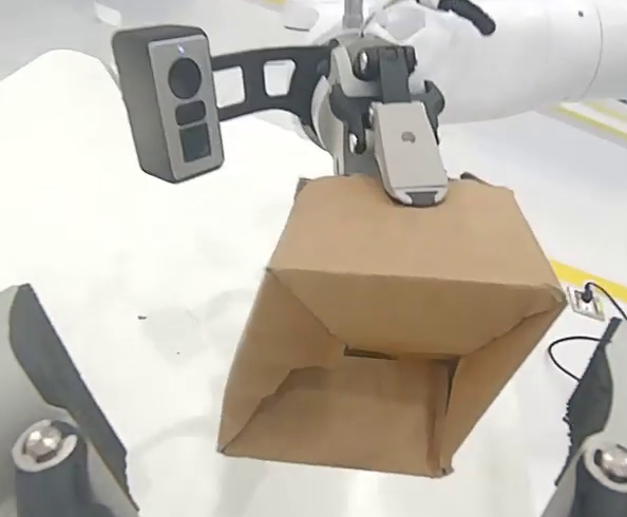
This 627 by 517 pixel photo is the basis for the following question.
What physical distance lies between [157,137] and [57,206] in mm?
264

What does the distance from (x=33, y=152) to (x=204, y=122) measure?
330 mm

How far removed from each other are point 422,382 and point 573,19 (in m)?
0.281

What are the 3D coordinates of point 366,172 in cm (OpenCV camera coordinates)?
(2.1, -3.4, 20.3)

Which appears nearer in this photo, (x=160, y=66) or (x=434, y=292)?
(x=434, y=292)

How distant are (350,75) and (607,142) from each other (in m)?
3.024

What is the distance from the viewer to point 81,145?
0.527m

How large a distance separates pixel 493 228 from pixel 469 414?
60mm

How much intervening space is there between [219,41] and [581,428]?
2418mm

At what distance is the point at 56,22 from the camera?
1.997 m

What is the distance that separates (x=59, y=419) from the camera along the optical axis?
0.277ft

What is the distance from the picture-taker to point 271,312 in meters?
0.143

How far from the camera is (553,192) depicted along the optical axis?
214.2 cm

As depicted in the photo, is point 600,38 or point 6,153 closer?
point 600,38

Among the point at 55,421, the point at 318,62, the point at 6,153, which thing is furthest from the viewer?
the point at 6,153

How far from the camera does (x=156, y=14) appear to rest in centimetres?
229.4

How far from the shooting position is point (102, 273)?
1.369ft

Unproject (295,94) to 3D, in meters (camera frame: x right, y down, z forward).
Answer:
(-0.010, -0.094, 0.299)

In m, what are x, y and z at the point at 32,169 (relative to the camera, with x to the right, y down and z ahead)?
(-0.259, -0.082, 0.481)

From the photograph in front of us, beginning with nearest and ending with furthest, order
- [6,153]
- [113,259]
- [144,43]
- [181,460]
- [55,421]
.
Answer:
[55,421], [144,43], [181,460], [113,259], [6,153]

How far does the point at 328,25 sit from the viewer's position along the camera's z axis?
31.2cm

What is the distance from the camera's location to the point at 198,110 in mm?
245

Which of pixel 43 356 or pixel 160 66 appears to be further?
pixel 160 66
